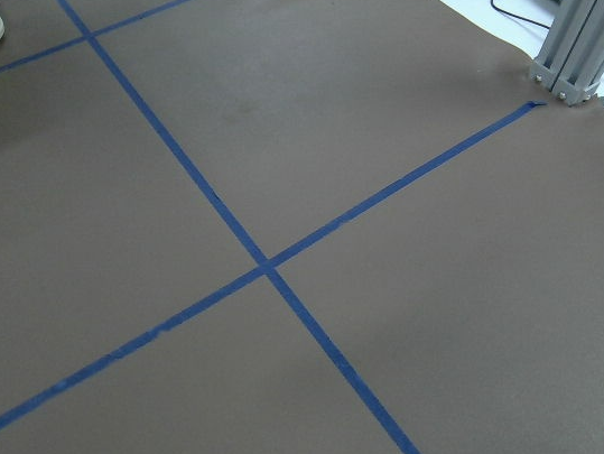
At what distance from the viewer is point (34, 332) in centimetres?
41.6

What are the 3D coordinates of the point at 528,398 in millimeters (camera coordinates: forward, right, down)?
(385, 169, 128)

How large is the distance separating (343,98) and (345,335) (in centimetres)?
27.9

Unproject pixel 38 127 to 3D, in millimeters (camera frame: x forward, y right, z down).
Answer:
(550, -279, -106)

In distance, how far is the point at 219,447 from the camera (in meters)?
0.365

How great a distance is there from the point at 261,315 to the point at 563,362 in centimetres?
24.0

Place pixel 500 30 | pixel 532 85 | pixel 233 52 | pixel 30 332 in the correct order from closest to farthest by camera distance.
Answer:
pixel 30 332
pixel 532 85
pixel 233 52
pixel 500 30

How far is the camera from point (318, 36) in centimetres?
63.6

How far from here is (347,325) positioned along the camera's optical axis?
41.9 cm

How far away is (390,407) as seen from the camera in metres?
0.382

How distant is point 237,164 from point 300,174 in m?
0.065

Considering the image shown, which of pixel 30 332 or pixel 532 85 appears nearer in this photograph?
pixel 30 332

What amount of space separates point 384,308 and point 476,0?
2.142ft

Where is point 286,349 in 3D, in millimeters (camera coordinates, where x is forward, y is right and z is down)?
(408, -12, 97)

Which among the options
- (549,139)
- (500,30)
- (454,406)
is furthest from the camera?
(500,30)

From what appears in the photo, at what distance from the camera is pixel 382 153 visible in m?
0.527

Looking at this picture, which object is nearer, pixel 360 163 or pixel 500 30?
pixel 360 163

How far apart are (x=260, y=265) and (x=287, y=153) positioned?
13.4cm

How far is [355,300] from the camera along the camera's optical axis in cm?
43.2

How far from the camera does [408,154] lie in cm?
52.6

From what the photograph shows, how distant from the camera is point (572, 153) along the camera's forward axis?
0.525 m

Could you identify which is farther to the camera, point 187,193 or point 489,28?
point 489,28

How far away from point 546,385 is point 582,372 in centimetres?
3.1
